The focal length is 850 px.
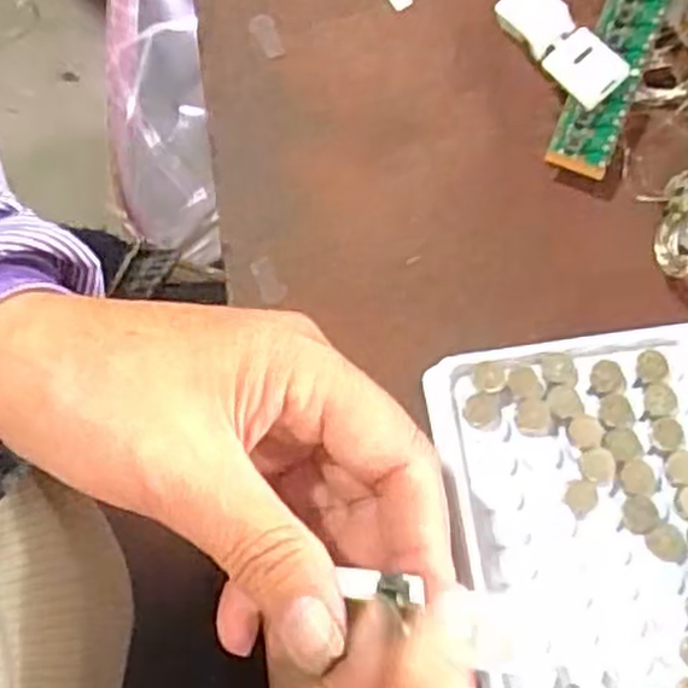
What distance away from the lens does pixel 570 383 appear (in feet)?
0.949

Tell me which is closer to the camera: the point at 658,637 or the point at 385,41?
the point at 658,637

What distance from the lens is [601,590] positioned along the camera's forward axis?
0.284 meters

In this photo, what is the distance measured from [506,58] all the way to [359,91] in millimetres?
60

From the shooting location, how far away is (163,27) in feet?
2.701

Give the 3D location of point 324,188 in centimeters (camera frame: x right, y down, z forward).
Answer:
(-0.8, -5.8, 32.3)

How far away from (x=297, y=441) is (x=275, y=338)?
0.031 m

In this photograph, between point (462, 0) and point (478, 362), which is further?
point (462, 0)

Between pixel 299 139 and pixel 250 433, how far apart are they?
145mm

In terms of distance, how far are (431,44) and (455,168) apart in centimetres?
5.1

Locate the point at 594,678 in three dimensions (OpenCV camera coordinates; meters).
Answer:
(0.081, 0.109, 0.277)

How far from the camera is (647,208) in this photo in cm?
32.7

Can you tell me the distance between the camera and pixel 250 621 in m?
0.238

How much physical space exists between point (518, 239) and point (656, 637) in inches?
5.81

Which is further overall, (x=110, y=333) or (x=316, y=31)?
(x=316, y=31)

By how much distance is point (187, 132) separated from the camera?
87.6 centimetres

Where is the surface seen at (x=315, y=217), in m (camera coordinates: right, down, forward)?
(-0.011, -0.047, 0.321)

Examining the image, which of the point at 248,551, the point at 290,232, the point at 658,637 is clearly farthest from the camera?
the point at 290,232

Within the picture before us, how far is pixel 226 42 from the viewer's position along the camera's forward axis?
33.4 cm

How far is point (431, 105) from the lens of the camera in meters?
0.333

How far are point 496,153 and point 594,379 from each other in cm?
9.8

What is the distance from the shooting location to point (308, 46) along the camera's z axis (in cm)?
33.4

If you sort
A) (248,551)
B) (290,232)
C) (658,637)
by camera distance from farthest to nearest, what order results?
1. (290,232)
2. (658,637)
3. (248,551)
